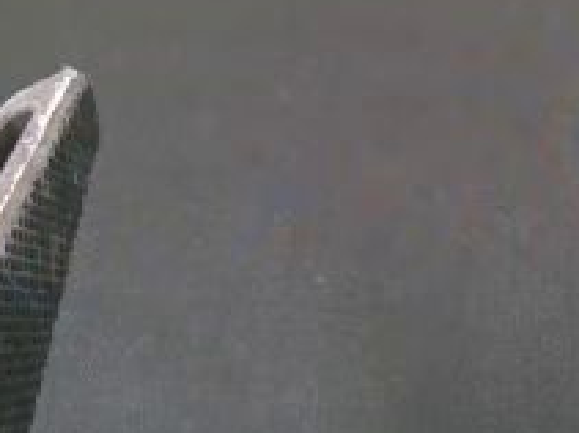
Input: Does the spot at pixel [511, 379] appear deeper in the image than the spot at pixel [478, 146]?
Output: no
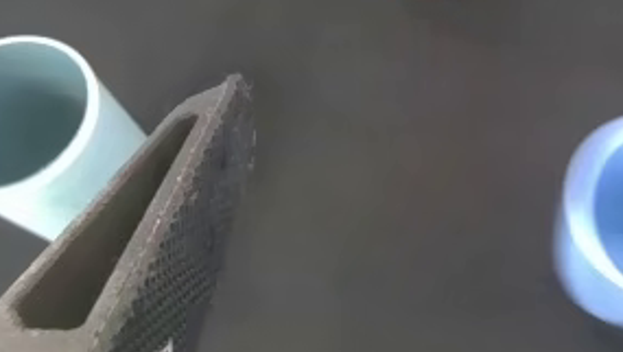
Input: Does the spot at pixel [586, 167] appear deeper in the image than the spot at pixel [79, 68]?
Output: no
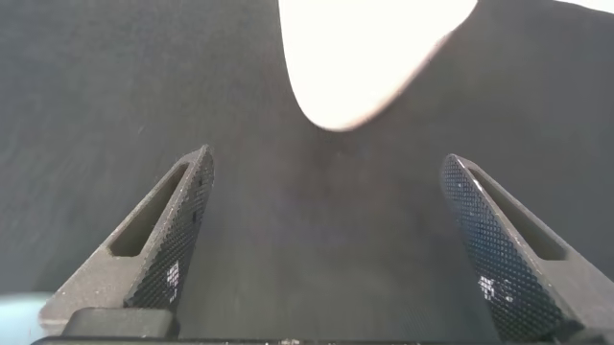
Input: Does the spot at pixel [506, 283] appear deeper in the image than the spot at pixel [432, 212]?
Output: no
